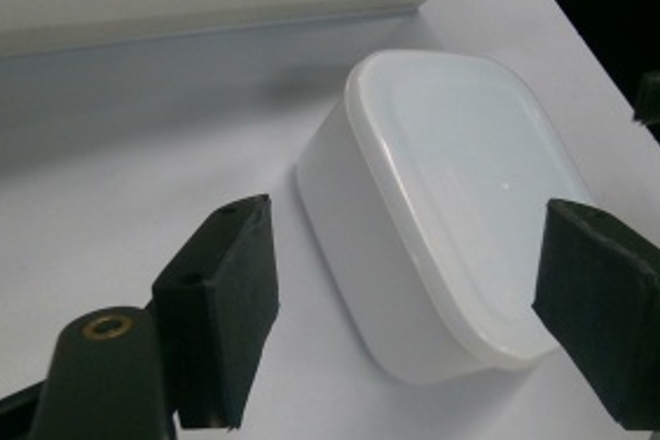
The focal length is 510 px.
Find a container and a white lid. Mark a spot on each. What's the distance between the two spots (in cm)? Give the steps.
Container: pixel (434, 167), depth ≈ 17.7 cm
White lid: pixel (469, 162), depth ≈ 18.9 cm
Difference in the image plane ≈ 1.5 cm
Depth difference = 18.9 − 17.7 = 1.2 cm
Distance = √(difference in the image plane² + depth difference²) = √(1.5² + 1.2²) = 1.9 cm
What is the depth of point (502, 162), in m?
0.20
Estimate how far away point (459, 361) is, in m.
0.17
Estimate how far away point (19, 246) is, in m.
0.15
